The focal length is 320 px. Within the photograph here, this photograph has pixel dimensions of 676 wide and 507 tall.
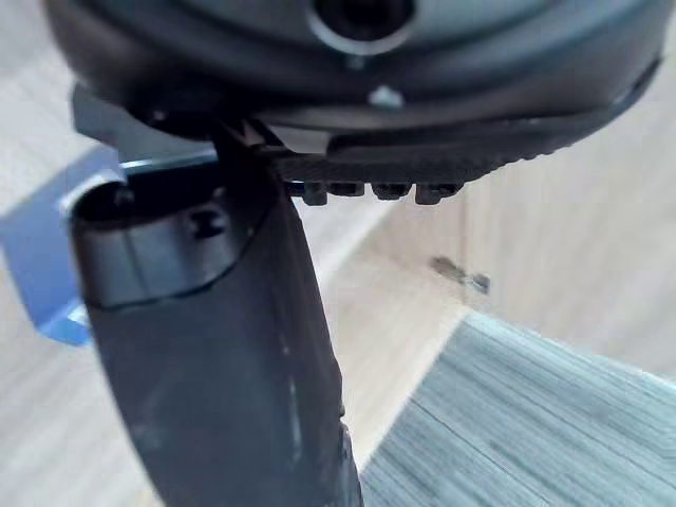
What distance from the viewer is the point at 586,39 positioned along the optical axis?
0.038 meters

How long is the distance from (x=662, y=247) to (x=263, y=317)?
12.94 inches

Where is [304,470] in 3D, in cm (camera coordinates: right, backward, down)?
(-0.7, -5.8, 3.8)

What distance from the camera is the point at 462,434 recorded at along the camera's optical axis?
503 mm

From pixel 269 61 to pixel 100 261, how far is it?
33 millimetres

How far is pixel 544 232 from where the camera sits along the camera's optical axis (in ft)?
0.983

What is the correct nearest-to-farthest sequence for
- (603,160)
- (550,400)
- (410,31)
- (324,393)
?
(410,31) < (324,393) < (603,160) < (550,400)

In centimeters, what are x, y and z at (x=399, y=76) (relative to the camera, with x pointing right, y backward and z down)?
(0.8, -4.3, -2.5)

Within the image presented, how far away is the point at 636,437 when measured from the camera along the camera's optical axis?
1.435 ft

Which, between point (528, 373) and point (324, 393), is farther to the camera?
point (528, 373)

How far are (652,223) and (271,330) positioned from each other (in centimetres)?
30.7

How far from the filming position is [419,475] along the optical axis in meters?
0.488

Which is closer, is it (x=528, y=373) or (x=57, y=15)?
(x=57, y=15)

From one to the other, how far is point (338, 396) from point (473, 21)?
0.071 meters

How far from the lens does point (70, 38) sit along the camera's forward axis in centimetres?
4.3

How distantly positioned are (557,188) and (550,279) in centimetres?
13.2

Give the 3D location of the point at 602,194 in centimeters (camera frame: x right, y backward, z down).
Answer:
(19.6, -24.0, -4.9)

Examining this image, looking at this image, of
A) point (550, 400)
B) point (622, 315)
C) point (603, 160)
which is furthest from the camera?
point (550, 400)

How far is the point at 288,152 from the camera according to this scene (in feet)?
0.200

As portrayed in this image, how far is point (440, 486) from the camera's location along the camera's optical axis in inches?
18.63

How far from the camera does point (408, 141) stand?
0.179 ft

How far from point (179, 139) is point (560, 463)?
602 millimetres

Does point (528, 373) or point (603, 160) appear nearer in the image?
point (603, 160)
